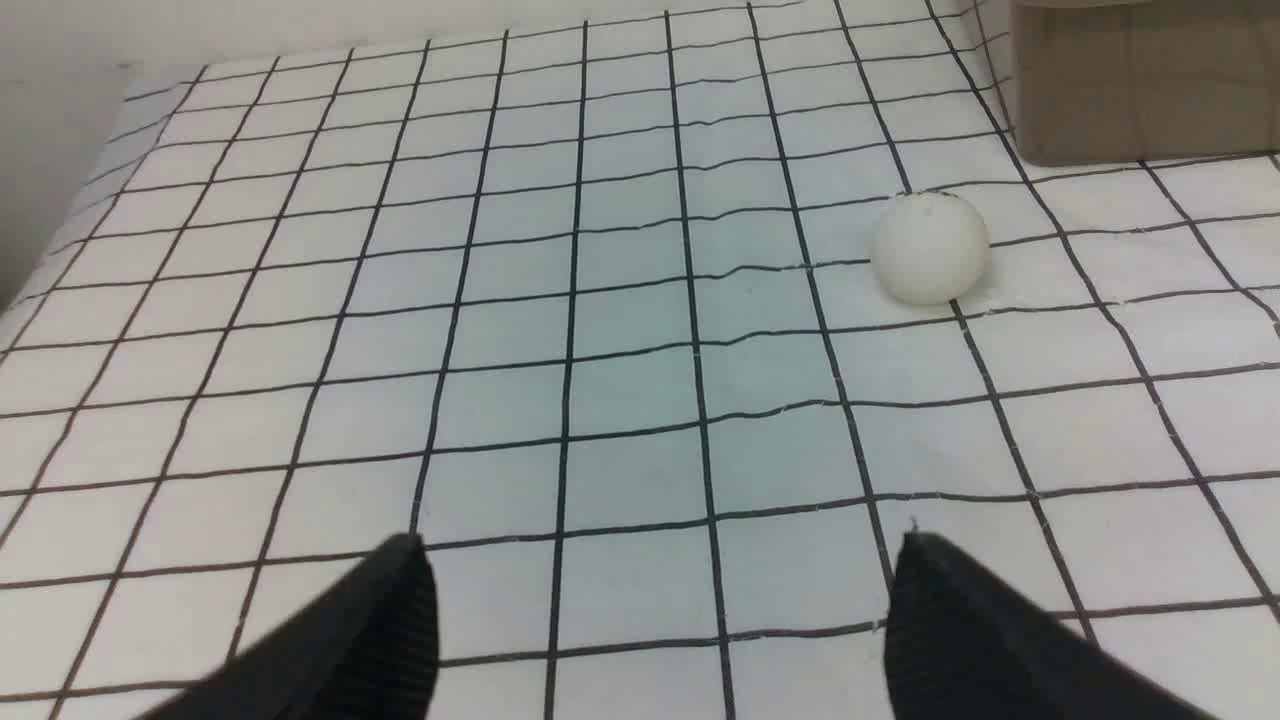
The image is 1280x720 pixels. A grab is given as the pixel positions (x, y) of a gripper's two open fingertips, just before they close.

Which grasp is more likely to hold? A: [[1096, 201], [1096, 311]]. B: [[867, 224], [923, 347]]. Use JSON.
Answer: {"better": "B", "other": "misses"}

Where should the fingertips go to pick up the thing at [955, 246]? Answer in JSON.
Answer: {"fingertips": [[836, 264], [1010, 304]]}

